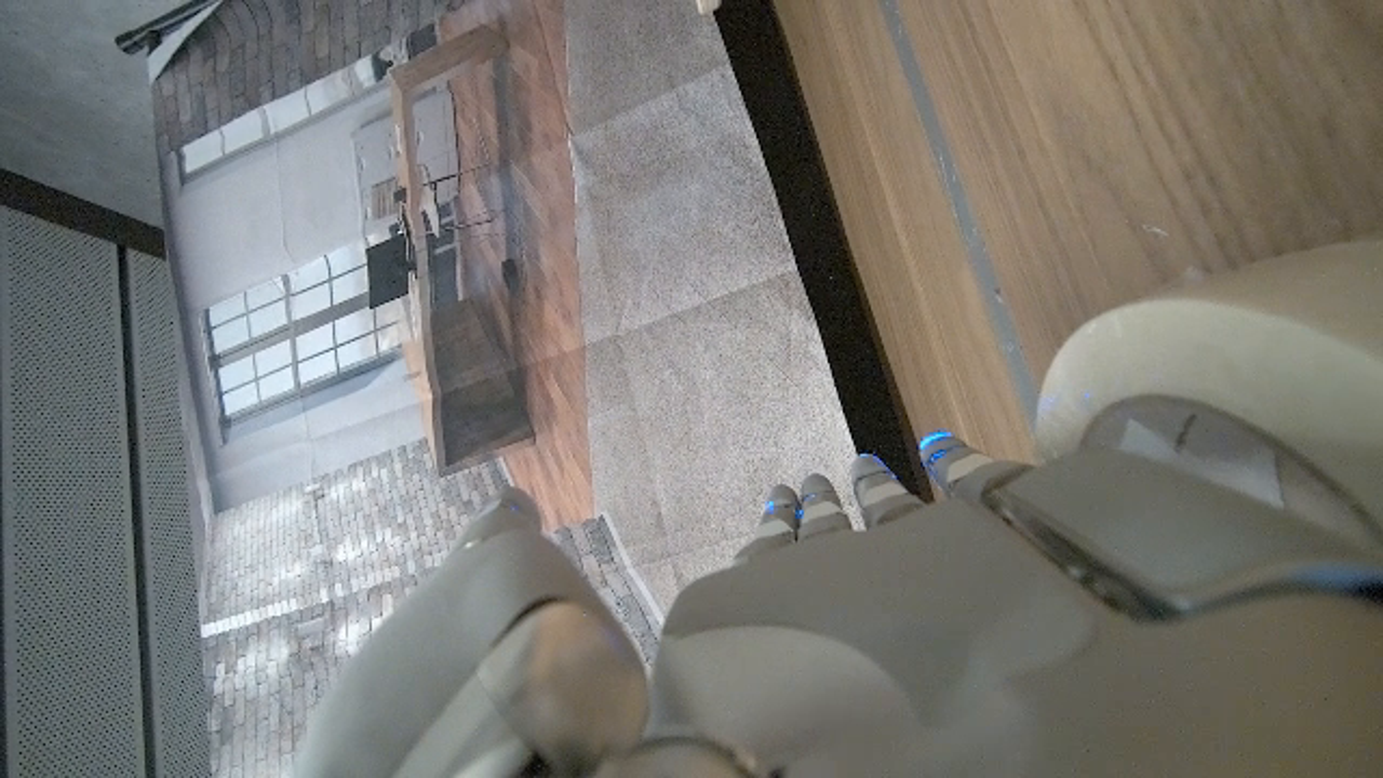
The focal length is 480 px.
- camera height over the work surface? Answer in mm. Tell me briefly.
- The lens's height over the work surface is 126 millimeters.
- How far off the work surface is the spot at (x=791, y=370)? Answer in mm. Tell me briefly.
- Relative to the work surface, the height of the spot at (x=791, y=370) is 94 millimeters.
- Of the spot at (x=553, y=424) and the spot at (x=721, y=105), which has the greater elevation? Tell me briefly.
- The one that's higher is the spot at (x=553, y=424).
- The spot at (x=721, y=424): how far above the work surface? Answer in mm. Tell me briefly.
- Measured up from the work surface, the spot at (x=721, y=424) is at 172 millimeters.
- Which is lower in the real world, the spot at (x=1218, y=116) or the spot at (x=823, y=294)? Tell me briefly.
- The one that's lower is the spot at (x=1218, y=116).
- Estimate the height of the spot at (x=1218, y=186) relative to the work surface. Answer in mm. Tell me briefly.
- Relative to the work surface, the height of the spot at (x=1218, y=186) is 0 millimeters.
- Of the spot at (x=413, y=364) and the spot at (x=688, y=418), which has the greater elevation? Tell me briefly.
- The one that's higher is the spot at (x=413, y=364).
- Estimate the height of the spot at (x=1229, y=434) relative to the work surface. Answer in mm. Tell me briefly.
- Relative to the work surface, the height of the spot at (x=1229, y=434) is 49 millimeters.
